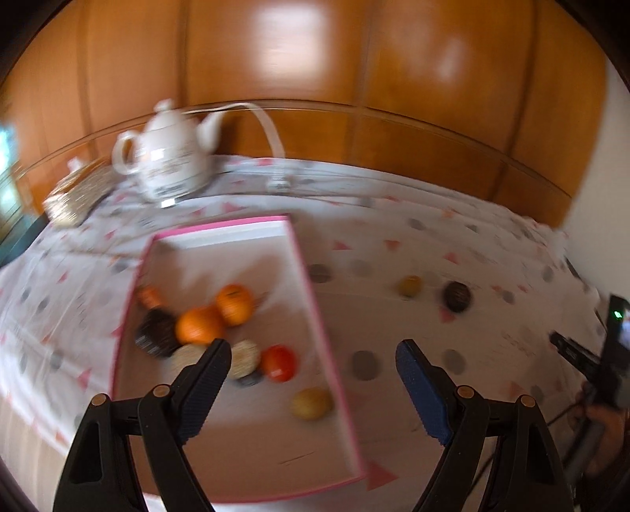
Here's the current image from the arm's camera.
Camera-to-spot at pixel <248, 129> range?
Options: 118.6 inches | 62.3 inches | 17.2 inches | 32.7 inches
17.2 inches
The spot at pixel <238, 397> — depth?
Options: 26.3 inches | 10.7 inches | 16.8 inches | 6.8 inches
6.8 inches
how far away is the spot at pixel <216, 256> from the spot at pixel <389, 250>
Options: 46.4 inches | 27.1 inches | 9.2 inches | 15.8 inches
9.2 inches
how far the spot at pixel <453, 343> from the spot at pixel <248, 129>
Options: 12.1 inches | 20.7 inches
20.7 inches
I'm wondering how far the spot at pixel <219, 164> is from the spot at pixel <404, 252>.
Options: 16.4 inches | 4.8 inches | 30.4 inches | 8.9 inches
16.4 inches
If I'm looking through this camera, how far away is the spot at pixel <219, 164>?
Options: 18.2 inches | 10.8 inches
18.2 inches
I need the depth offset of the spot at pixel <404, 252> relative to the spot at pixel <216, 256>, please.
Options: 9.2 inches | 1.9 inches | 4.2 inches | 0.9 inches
1.9 inches
